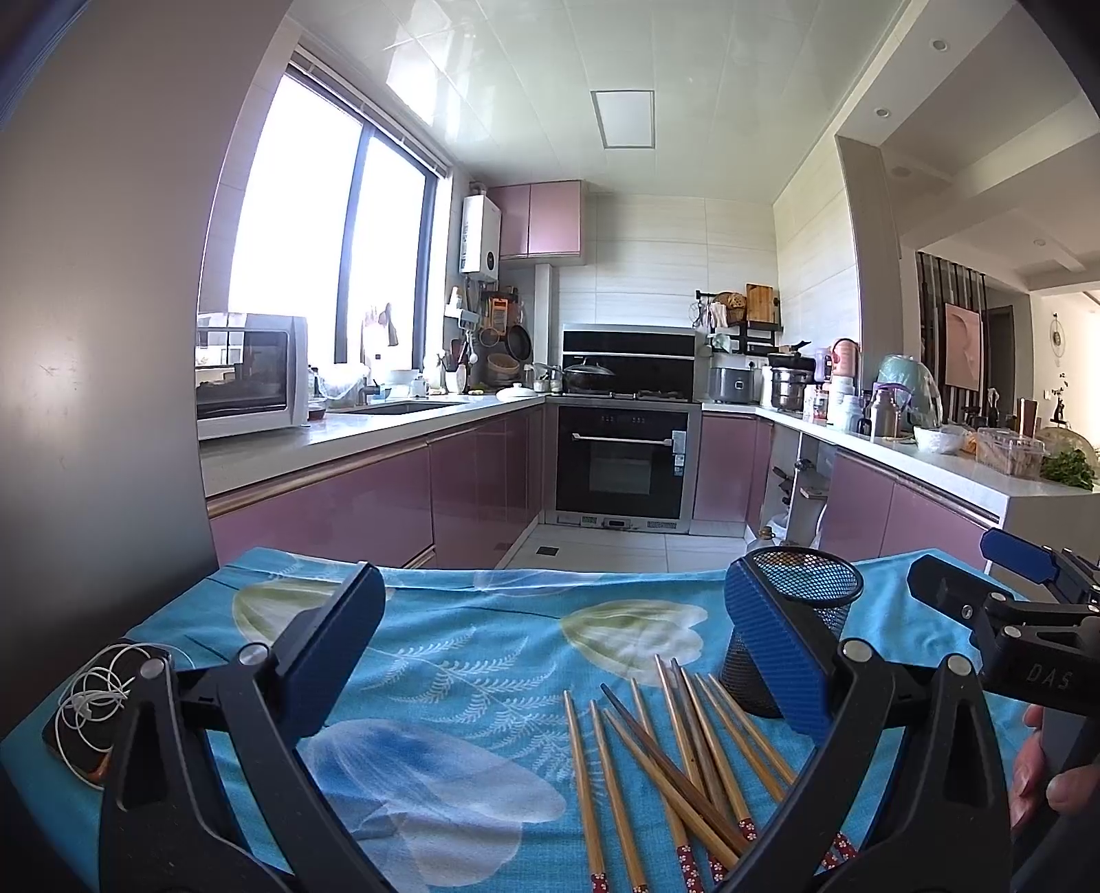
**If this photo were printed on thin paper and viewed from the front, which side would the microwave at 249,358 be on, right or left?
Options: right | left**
left

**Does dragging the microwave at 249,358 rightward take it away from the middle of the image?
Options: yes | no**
no

